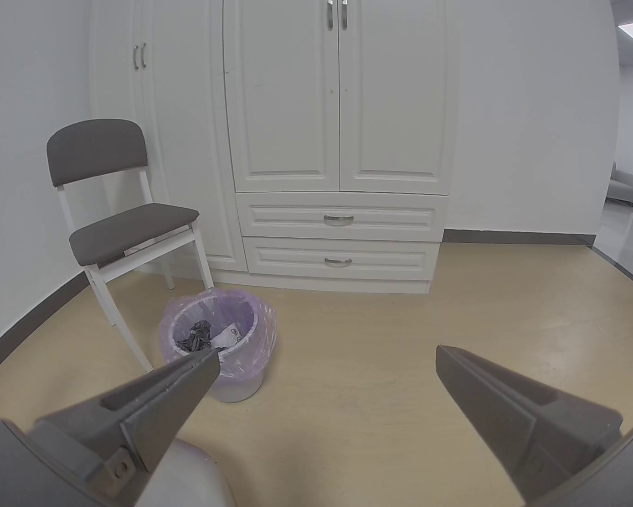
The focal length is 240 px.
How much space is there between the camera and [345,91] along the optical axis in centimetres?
65.0

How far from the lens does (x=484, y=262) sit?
117.5cm

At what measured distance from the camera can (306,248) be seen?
3.088 feet

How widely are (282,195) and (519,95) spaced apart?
57.48 inches

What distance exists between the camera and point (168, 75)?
0.666m

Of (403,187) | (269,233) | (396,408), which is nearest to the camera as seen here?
(396,408)

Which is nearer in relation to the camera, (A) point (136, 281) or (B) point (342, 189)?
(B) point (342, 189)

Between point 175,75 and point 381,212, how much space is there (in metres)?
0.943

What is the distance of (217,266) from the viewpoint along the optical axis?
105.8 centimetres

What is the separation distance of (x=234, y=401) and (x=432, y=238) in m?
0.854

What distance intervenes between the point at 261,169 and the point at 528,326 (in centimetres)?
121.5

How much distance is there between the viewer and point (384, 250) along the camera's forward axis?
2.939ft

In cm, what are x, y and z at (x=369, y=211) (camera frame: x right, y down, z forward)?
(19.0, -14.7, 82.5)

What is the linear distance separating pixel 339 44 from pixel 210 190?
70.8cm

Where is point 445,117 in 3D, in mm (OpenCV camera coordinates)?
(425, -439, 634)

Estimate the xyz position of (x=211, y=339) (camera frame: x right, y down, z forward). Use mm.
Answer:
(-280, 232, 586)

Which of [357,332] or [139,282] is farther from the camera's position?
[139,282]

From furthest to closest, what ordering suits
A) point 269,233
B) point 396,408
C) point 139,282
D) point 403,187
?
point 139,282
point 269,233
point 403,187
point 396,408

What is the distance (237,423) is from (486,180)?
1.658 meters

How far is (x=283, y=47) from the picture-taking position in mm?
598

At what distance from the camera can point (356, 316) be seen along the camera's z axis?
2.959 ft

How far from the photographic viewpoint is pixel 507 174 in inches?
45.00
